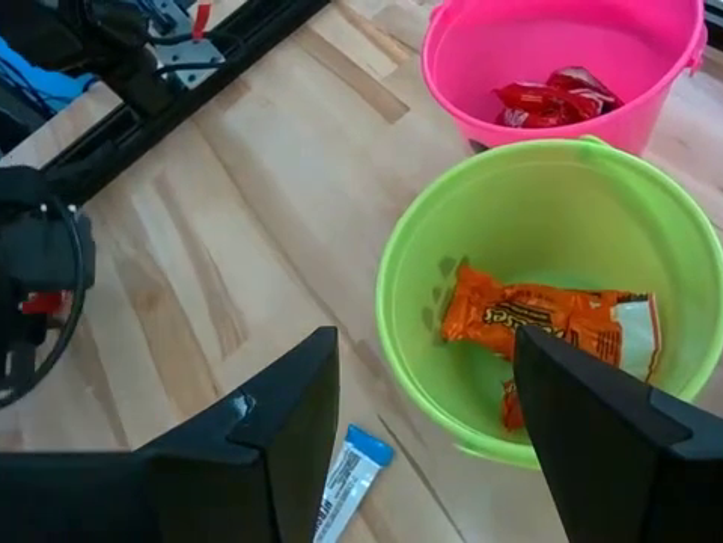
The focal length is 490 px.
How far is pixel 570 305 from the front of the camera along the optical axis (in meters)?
0.27

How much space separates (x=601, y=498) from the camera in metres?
0.07

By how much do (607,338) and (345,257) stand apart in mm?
205

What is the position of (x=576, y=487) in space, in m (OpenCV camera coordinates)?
(0.036, 0.036, 0.079)

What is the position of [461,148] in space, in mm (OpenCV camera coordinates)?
(81, -99, 392)

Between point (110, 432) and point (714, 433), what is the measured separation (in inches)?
17.25

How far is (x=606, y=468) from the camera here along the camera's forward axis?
70mm

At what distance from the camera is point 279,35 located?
0.54 m

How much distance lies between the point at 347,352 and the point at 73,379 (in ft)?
0.86

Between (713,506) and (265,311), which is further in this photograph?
(265,311)

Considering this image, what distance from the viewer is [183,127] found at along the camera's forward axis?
54.4cm

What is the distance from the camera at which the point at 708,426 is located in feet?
0.20

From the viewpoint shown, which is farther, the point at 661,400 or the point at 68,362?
the point at 68,362

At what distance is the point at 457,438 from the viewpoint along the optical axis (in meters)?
0.19

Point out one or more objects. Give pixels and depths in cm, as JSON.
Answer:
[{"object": "green cup", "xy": [562, 219], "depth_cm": 26.9}]

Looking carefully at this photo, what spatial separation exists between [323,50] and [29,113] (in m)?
1.33

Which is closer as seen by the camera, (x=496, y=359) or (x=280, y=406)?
(x=280, y=406)

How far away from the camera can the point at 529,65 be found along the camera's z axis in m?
0.35
